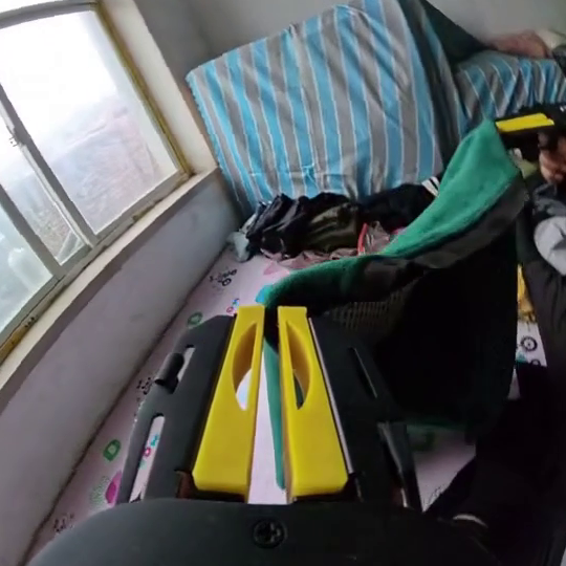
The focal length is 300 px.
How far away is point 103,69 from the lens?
118.0cm

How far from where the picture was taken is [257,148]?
140.9 centimetres

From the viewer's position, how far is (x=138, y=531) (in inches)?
1.55

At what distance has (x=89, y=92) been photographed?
1.137 m

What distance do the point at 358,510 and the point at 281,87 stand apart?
145.7 cm

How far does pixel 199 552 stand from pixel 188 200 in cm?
155.7

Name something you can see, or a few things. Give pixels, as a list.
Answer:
- green sweater (435,234)

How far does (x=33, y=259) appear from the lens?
96.0cm

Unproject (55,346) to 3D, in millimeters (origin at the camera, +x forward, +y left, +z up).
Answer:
(843, 808, -211)

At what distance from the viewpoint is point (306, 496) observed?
5.7 cm

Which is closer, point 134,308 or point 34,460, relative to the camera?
point 34,460

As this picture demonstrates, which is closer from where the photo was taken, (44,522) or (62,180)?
(44,522)

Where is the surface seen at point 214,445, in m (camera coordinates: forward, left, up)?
(0.065, 0.017, -0.040)

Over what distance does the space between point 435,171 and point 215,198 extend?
3.751 feet

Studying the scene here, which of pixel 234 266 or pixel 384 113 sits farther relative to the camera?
pixel 234 266

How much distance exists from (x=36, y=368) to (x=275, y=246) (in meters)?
1.052

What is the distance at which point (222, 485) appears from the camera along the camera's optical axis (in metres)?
0.057

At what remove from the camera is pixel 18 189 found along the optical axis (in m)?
0.887
